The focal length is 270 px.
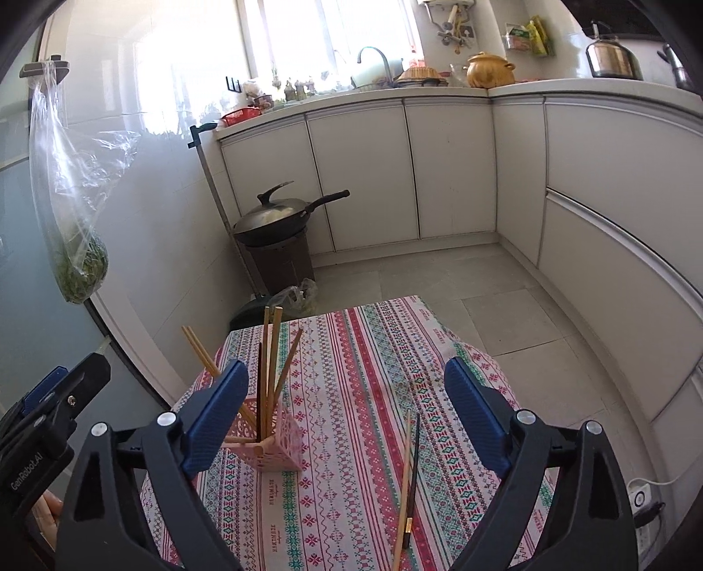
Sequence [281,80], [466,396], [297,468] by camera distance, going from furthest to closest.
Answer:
1. [281,80]
2. [297,468]
3. [466,396]

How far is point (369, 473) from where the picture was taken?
28.7 centimetres

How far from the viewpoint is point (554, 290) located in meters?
0.774

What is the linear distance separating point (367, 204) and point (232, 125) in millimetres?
686

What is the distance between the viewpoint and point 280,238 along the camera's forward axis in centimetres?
91.8

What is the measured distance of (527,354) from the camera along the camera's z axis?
0.662 metres

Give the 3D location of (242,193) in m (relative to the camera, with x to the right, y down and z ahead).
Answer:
(-0.464, -0.432, 1.089)

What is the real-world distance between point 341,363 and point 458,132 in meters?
1.031

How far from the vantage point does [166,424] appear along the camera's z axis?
6.2 centimetres

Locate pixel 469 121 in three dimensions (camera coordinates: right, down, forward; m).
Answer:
(0.518, -0.711, 0.891)

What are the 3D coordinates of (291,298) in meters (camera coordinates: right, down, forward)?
(-0.176, 0.027, 0.848)

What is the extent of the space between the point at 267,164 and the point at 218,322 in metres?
0.670

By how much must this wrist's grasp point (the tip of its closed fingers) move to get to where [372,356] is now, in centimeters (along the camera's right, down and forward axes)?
(4.3, 7.7, 32.5)

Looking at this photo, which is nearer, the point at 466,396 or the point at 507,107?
the point at 466,396

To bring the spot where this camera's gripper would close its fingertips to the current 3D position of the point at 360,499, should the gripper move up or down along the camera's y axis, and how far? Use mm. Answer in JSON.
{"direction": "down", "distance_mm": 220}

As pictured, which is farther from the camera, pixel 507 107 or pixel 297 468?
pixel 507 107

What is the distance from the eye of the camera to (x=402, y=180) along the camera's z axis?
106.0 centimetres

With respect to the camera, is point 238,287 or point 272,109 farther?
point 272,109

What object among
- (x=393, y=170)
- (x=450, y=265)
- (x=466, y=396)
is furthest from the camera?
(x=450, y=265)

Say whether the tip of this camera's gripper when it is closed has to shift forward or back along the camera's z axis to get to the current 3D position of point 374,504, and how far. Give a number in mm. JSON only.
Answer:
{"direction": "forward", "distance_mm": 121}

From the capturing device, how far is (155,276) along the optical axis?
0.589 metres

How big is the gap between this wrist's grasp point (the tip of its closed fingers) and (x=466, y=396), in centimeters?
6.2

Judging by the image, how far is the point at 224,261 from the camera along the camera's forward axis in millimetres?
983

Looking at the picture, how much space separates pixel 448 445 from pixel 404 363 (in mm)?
158

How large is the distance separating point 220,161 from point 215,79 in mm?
462

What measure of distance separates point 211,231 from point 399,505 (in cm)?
99.0

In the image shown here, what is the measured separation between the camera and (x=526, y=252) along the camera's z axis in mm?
919
